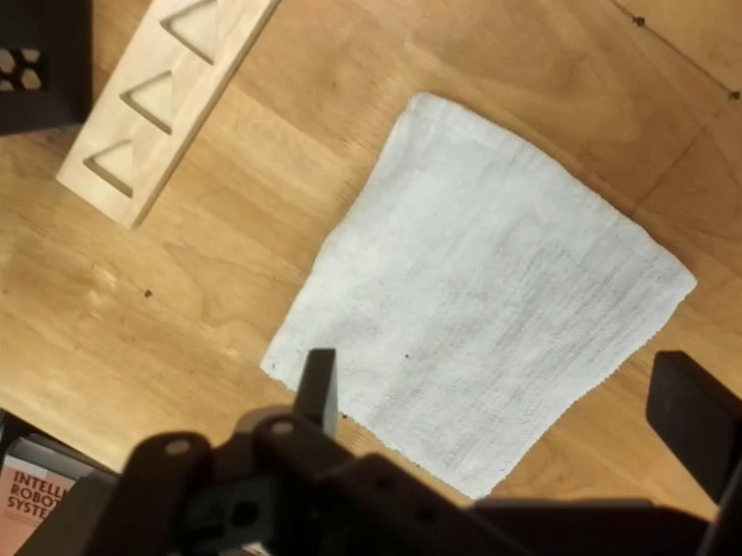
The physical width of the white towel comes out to 20.4 cm.
